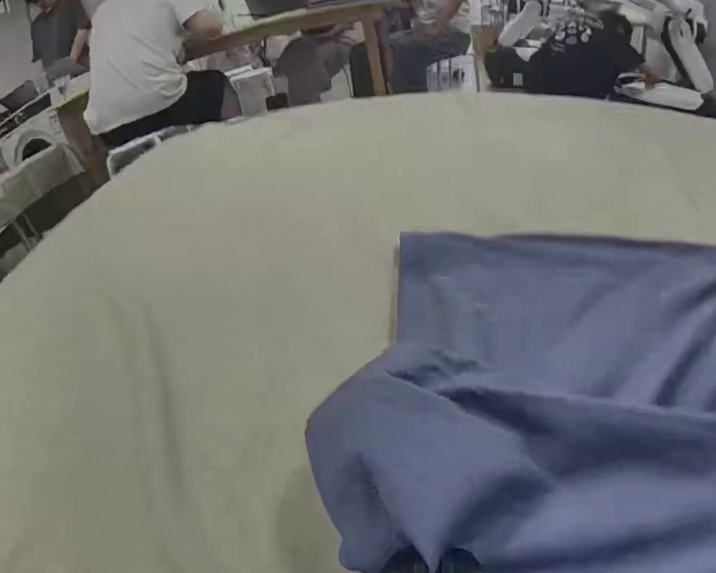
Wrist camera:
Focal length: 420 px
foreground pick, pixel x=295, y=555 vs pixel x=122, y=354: Pixel x=295, y=555.
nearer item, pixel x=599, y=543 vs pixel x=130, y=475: Pixel x=599, y=543.
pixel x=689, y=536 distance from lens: 0.112 metres.
